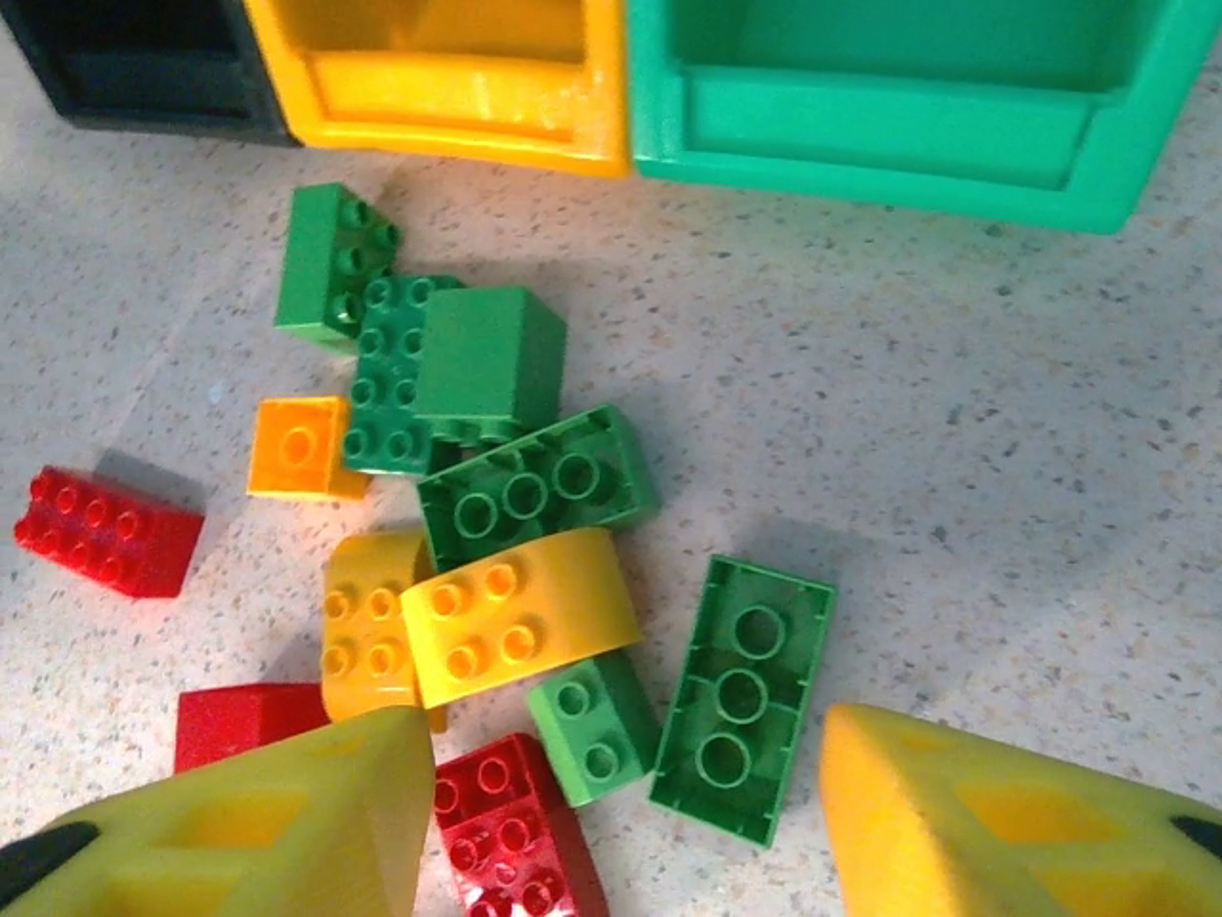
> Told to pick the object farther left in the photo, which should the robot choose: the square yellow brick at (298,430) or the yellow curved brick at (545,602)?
the square yellow brick
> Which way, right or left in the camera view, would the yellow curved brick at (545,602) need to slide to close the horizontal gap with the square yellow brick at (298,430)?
left
